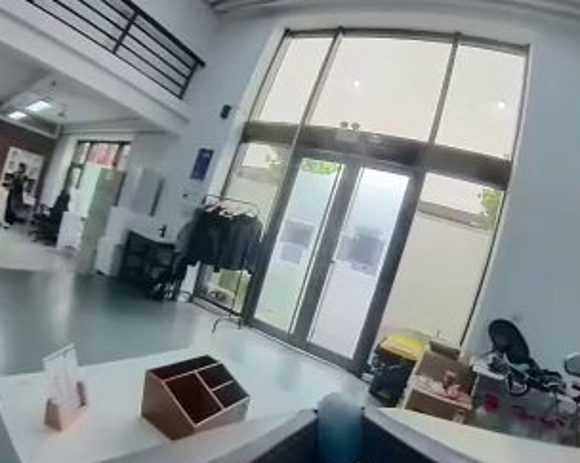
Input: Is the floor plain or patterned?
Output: Plain and slightly shiny.
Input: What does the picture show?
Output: A tilted view of a bright indoor space with tall glass doors, a rack of dark clothes, cardboard boxes by the wall, and a brown desk organizer on a white table.
Input: Estimate the true distance between the box located at (195, 393) and the spot at pixel (521, 197). In cm, please. Return JSON.
Output: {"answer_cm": 300}
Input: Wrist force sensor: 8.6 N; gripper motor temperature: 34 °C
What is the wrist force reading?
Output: The wrist force sensor reads 8.6 N.
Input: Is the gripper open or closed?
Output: It's not clear from this photo whether the gripper is open or closed.
Input: Roughly how far is the spot at pixel (393, 60) from the spot at pixel (130, 80) in the actual scene? In cm, please. Return JSON.
Output: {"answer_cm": 337}
